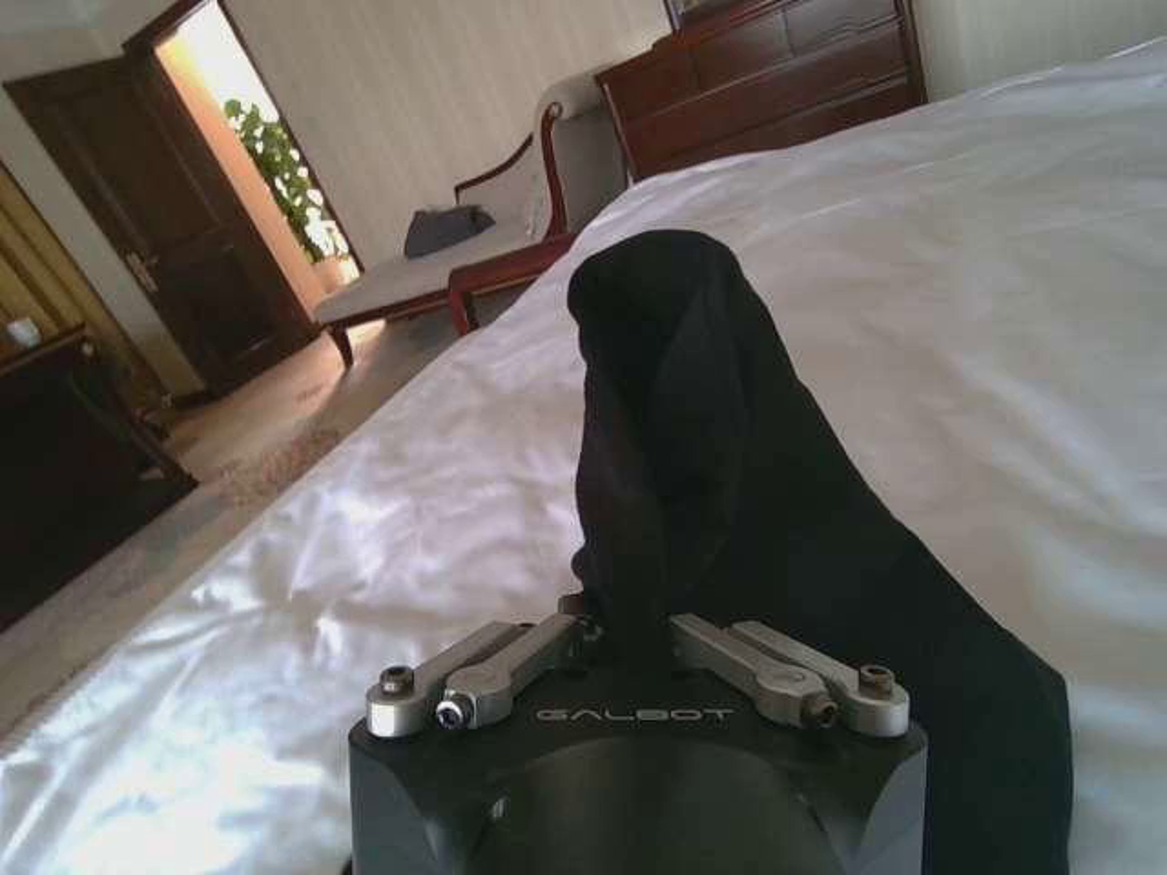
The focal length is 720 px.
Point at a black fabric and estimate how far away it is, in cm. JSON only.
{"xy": [434, 228], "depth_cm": 372.4}
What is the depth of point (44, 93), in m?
3.882
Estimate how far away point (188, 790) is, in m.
0.427
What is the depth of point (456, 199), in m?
3.910
